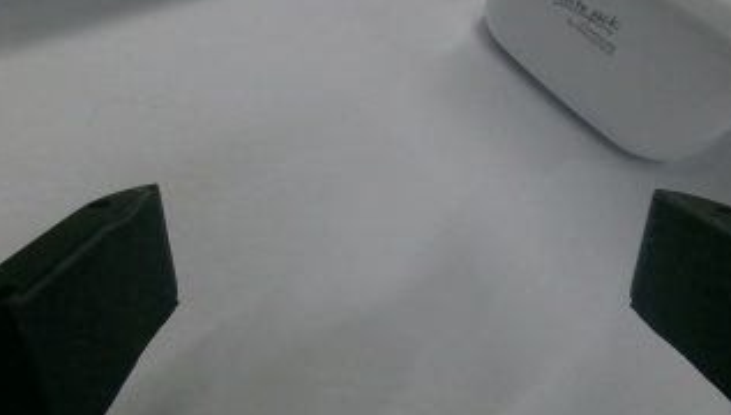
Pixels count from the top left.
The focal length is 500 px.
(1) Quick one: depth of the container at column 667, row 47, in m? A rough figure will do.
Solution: 0.16 metres
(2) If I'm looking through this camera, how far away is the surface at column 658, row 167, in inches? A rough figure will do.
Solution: 8 inches
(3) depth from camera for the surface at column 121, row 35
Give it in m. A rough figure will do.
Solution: 0.17 metres
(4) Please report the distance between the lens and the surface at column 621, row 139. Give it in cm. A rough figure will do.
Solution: 19 centimetres
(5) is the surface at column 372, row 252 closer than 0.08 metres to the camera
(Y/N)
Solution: N
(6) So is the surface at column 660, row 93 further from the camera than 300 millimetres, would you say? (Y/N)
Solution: N
